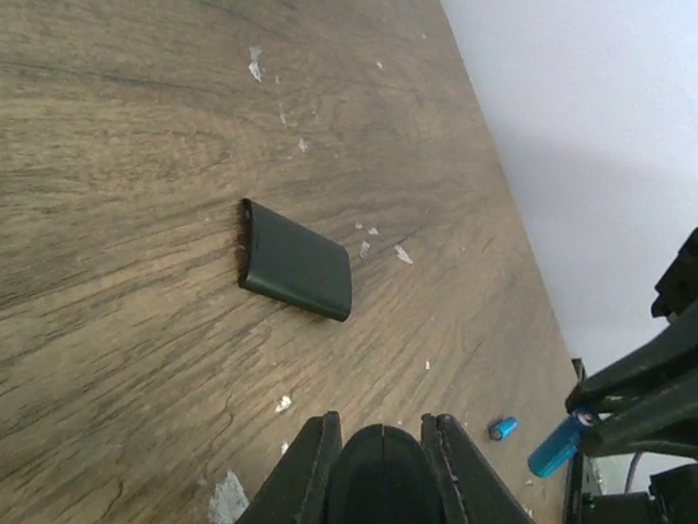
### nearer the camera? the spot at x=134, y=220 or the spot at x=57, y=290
spot at x=57, y=290

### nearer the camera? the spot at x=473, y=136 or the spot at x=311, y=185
spot at x=311, y=185

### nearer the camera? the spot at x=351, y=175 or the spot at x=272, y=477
spot at x=272, y=477

